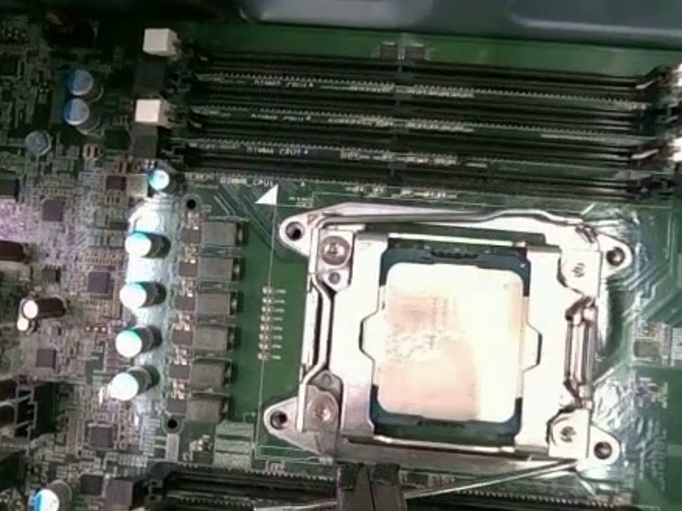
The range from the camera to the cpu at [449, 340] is 17.5cm.
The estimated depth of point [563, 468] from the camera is 17.9cm.
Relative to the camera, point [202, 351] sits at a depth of 18.3cm.
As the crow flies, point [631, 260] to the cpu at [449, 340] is 6.0cm.
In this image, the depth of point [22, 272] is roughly 18.8cm.
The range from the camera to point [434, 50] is 18.6cm.
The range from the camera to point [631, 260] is 18.2cm.
